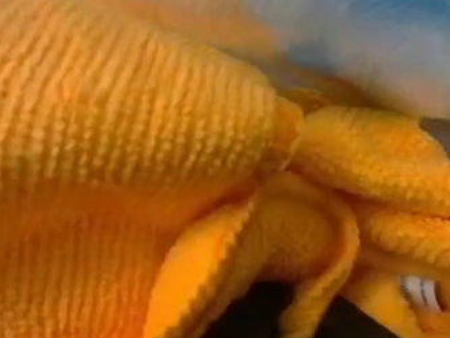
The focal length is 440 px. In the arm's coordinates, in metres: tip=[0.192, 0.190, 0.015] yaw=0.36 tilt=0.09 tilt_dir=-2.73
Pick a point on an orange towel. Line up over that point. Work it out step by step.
Orange towel: at (288, 272)
Going straight down, the gripper lands at: (291, 302)
Error right in the image ≈ 0.000 m
Error up in the image ≈ 0.016 m
Image right, in the arm's axes = (cos(yaw), sin(yaw)) = (cos(0.36), sin(0.36)) = (0.936, 0.352)
Image up, in the arm's axes = (-sin(yaw), cos(yaw)) = (-0.352, 0.936)
Move = error right × image right + error up × image up = 0.000 × (0.936, 0.352) + 0.016 × (-0.352, 0.936) = (-0.006, 0.015) m
New position = tip + move = (0.192, 0.190) + (-0.006, 0.015) = (0.186, 0.205) m
Distance to move = √((-0.006)² + 0.015²) = 0.016 m
Already lined up (within 0.02 m)? 0.016 < 0.02, so yes
